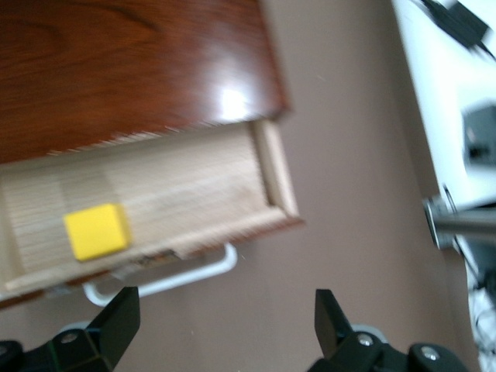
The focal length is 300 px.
<question>Can you see if the white handle is left of the fingertips? Yes or no?</question>
<answer>Yes</answer>
<question>State whether the yellow block appears left or right of the gripper.</question>
<answer>Pretty sure it's left.</answer>
<question>How far ahead of the fingertips is the yellow block, measured along the gripper's pointing direction (centimetres)? Roughly is fine.</question>
<answer>It's 16cm.</answer>
